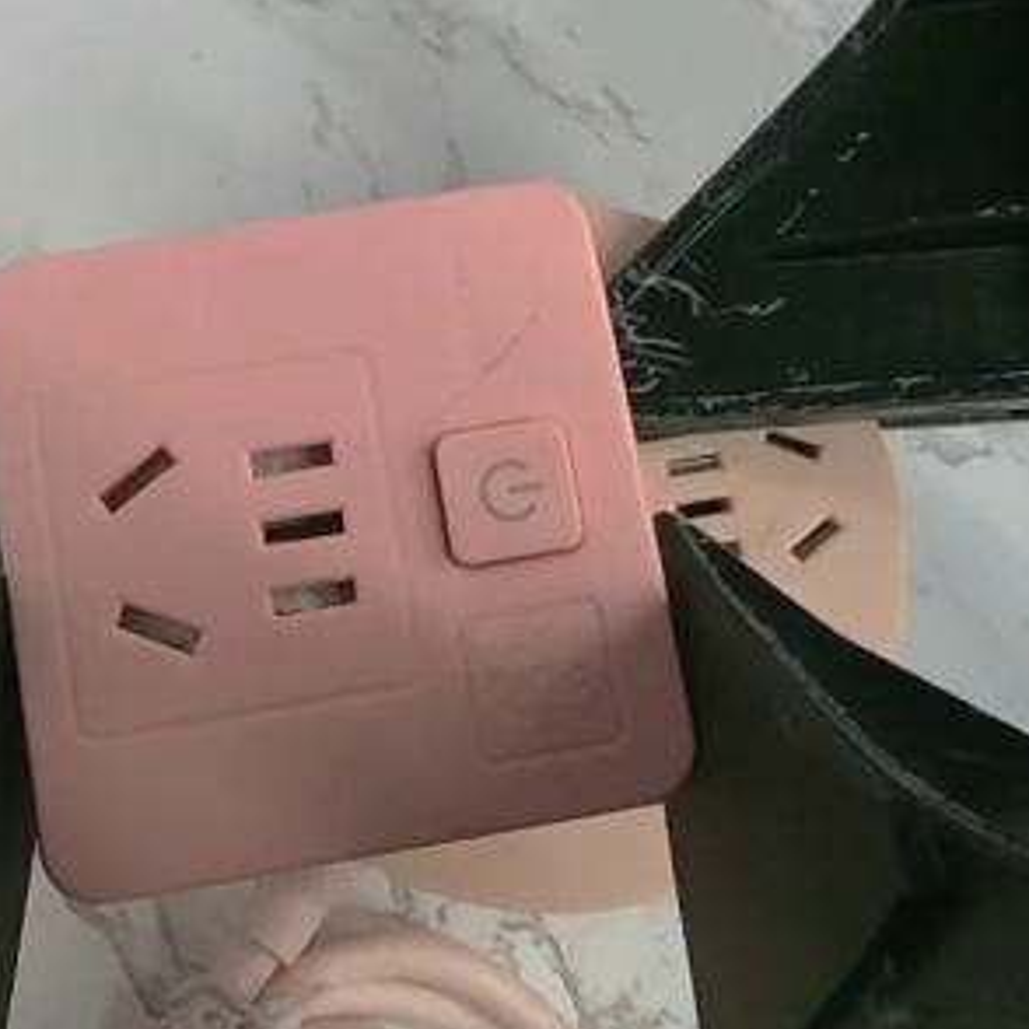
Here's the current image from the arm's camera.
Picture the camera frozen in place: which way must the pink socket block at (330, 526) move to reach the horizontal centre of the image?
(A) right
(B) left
A
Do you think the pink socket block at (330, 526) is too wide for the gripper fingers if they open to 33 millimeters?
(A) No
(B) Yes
B
